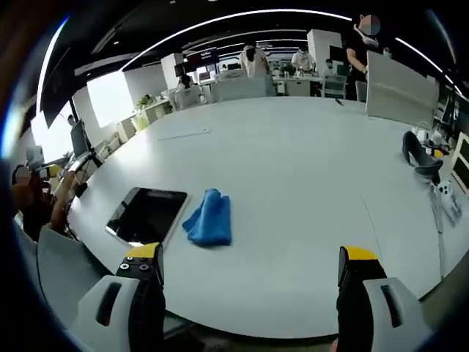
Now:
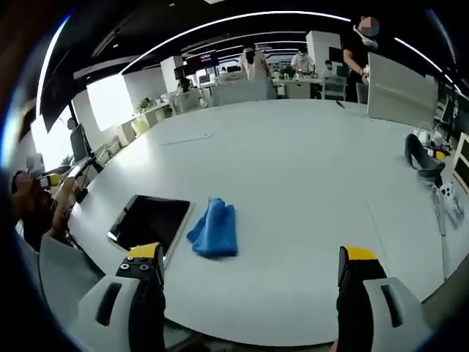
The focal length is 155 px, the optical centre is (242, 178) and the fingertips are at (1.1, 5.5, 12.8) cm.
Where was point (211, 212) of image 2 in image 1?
[207, 202]
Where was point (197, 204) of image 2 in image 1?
[194, 196]
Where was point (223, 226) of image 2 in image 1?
[218, 215]
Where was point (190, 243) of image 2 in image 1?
[185, 232]
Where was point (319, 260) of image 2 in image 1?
[315, 255]
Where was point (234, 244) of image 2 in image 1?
[229, 233]
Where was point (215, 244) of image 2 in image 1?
[210, 233]
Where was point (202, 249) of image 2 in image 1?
[197, 238]
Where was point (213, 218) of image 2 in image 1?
[209, 208]
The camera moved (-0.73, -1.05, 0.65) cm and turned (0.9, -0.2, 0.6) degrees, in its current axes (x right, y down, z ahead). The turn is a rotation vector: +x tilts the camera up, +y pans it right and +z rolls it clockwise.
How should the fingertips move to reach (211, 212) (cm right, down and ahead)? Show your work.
Same point in image 1: (207, 202)
Lens distortion: small
Corrected for the turn = (207, 202) rotated by (-0.9, 0.2, -0.6) degrees = (208, 205)
Disparity in y = 205 - 212 = -7 px, too small to triangulate
Depth by eye ≈ 25.6 cm
Right of the camera ≈ -5.2 cm
Down from the camera ≈ 5.8 cm
From the fingertips = (right, down, depth) - fingertips = (-5.2, 5.8, 25.6) - (1.1, 5.5, 12.8) = (-6.3, 0.3, 12.8) cm
If I closed now, would that point be between the fingertips? no
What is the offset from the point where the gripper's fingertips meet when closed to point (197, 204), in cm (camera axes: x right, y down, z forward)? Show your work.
Same point in image 1: (194, 196)
Lens distortion: small
Corrected for the turn = (194, 196) rotated by (-0.9, 0.2, -0.6) degrees = (195, 199)
Disparity in y = 199 - 204 = -5 px, too small to triangulate
Depth by eye ≈ 30.9 cm
Right of the camera ≈ -9.3 cm
Down from the camera ≈ 5.3 cm
From the fingertips = (right, down, depth) - fingertips = (-9.3, 5.3, 30.9) - (1.1, 5.5, 12.8) = (-10.4, -0.2, 18.1) cm
If I closed now, would that point be between the fingertips? no
